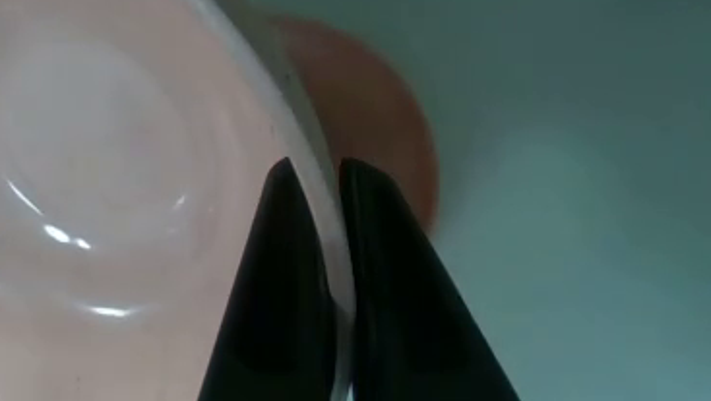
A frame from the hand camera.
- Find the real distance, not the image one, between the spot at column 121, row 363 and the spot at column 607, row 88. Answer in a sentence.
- I get 21.6 centimetres.
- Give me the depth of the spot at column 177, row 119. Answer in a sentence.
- Its depth is about 14.7 centimetres.
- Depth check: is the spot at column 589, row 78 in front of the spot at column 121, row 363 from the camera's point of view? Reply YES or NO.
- NO
